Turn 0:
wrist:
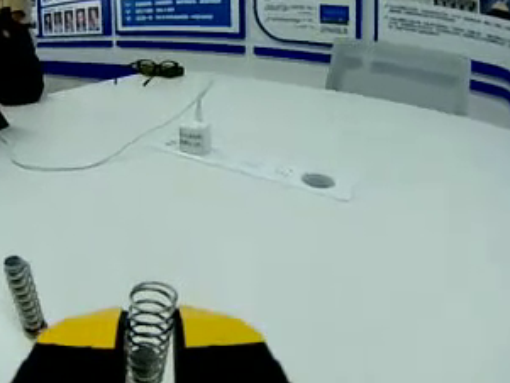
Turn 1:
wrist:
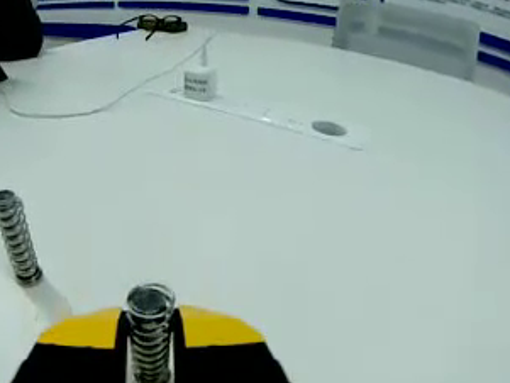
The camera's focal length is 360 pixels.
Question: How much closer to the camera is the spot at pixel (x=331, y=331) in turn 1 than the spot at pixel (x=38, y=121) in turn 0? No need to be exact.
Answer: 38 centimeters

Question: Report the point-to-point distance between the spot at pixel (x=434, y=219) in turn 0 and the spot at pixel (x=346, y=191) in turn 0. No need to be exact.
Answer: 11 centimeters

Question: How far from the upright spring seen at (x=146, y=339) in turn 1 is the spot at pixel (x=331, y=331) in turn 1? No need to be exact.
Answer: 10 centimeters

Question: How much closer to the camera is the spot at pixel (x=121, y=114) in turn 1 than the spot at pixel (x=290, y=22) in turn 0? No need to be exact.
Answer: 164 centimeters

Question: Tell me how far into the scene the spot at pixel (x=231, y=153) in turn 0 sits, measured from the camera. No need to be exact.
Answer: 48 centimeters

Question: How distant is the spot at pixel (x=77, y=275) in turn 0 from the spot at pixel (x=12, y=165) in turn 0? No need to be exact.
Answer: 26 centimeters

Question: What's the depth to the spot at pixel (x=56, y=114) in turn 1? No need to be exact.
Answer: 37 centimeters

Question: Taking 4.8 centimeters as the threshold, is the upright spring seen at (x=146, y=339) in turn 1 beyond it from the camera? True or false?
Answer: true

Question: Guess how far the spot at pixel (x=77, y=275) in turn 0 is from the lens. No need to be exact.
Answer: 23 centimeters

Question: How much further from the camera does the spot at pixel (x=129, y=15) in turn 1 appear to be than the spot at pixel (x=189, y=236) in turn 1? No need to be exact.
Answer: 231 centimeters

